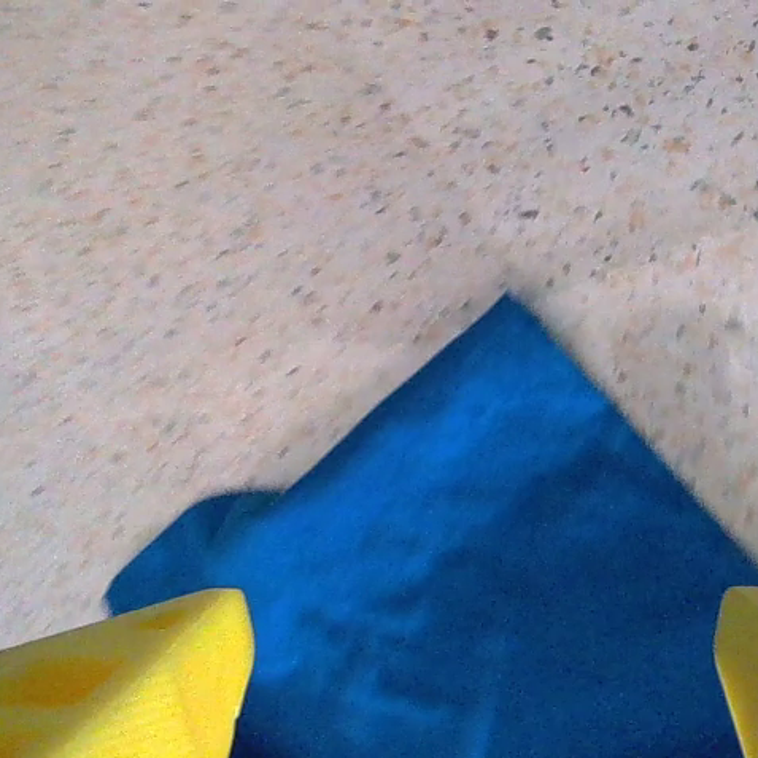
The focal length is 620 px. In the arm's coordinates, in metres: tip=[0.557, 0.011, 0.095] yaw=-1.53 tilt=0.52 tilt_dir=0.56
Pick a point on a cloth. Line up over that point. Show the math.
Cloth: at (490, 583)
Spot straight below the gripper: (558, 514)
Error right in the picture ≈ -0.019 m
Error up in the picture ≈ -0.021 m
Picture right, in the arm's axes = (cos(yaw), sin(yaw)) = (cos(-1.53), sin(-1.53)) = (0.041, -0.999)
Picture up, in the arm's axes = (-sin(yaw), cos(yaw)) = (0.999, 0.041)
Move = error right × picture right + error up × picture up = -0.019 × (0.041, -0.999) + (-0.021) × (0.999, 0.041) = (-0.022, 0.018) m
Goal = tip + move = (0.557, 0.011) + (-0.022, 0.018) = (0.535, 0.029) m
Distance to move = √((-0.022)² + 0.018²) = 0.028 m
Lined up before moving (within 0.02 m)? 0.028 ≥ 0.02, so no
